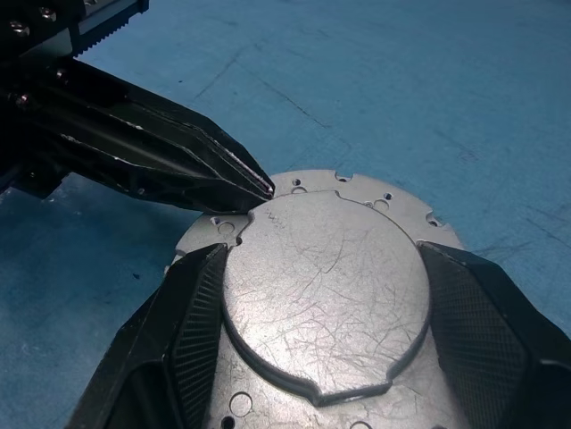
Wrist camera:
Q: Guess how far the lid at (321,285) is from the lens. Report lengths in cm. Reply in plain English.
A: I'd say 9.4 centimetres.
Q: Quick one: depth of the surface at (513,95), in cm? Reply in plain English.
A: It's 23.0 centimetres away.
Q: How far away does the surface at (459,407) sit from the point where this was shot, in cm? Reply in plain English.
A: Estimated at 8.1 centimetres.
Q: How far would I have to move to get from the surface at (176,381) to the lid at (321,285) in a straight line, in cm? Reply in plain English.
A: Approximately 4.4 centimetres.
